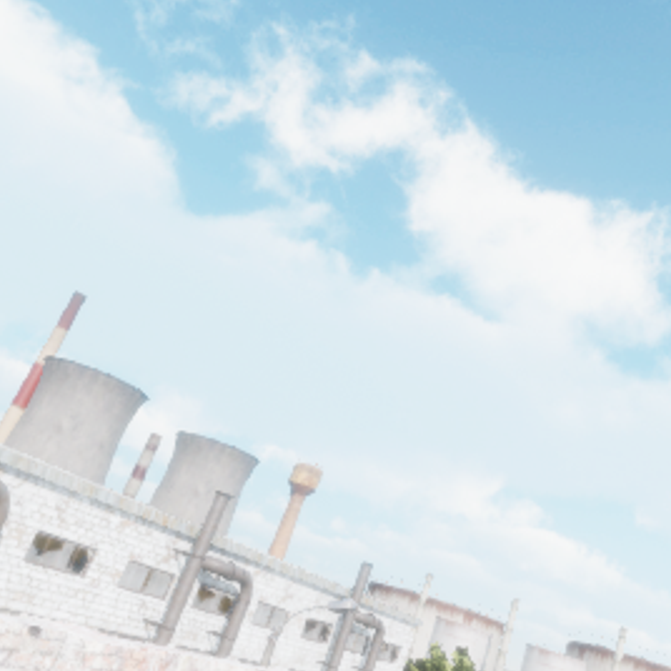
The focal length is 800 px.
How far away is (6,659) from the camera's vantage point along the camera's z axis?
5728 mm

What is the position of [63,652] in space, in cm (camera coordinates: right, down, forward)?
(-177, 216, 602)

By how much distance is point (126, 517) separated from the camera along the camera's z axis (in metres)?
32.7

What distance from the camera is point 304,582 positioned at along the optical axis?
140 ft

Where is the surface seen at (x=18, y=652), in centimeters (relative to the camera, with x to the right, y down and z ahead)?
(-198, 206, 579)

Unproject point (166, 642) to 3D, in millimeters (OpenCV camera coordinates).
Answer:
(-6077, 11851, 33404)

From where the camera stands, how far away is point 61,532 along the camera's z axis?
3041cm

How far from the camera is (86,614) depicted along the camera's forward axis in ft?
104

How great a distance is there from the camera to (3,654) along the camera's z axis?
571cm

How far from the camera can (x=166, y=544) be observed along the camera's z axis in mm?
34522

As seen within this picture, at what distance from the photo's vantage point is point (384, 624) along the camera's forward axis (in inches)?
1968

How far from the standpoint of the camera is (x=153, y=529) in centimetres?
3387
